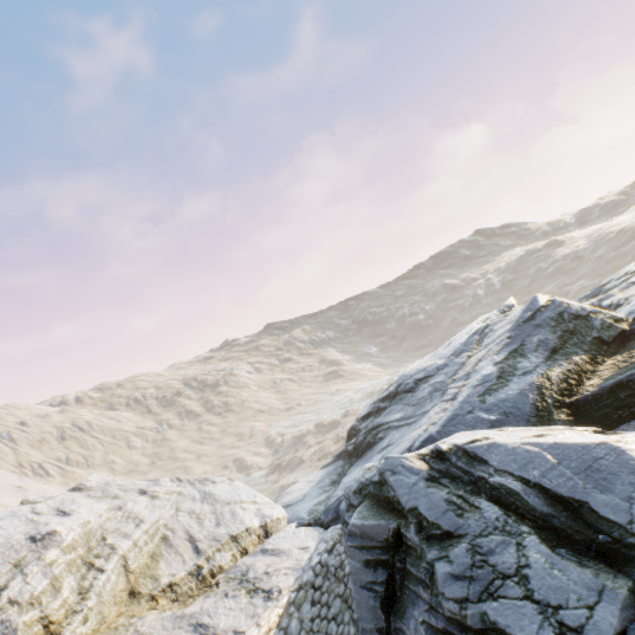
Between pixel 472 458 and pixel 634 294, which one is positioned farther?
pixel 634 294

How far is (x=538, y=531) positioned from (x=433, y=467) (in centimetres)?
216

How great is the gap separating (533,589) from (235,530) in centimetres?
1020

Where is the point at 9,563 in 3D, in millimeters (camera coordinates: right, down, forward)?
(-8789, 7039, 11475)

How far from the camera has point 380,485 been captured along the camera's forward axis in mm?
9538

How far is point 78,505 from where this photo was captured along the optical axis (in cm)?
1517

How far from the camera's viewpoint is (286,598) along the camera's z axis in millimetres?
8493

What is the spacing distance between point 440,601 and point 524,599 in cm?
137

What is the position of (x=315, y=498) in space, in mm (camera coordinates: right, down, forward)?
(-103, 7065, 16432)

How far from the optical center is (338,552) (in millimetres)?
10622

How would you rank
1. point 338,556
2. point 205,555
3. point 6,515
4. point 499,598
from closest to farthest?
1. point 499,598
2. point 338,556
3. point 205,555
4. point 6,515

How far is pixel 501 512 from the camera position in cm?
740

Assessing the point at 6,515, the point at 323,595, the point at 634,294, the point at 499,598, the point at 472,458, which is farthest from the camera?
the point at 634,294

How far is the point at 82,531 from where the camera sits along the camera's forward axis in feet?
42.8

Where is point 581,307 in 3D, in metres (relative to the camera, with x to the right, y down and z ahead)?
(8.29, -0.19, 14.58)

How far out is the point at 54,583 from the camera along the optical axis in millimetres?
10778

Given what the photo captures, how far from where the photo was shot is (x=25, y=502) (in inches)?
636

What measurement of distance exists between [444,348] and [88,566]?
14858mm

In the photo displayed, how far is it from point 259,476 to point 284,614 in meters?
71.7

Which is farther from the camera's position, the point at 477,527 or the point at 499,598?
the point at 477,527

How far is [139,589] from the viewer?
11584 mm

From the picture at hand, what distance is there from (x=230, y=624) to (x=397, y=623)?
3684mm

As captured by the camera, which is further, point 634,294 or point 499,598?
point 634,294
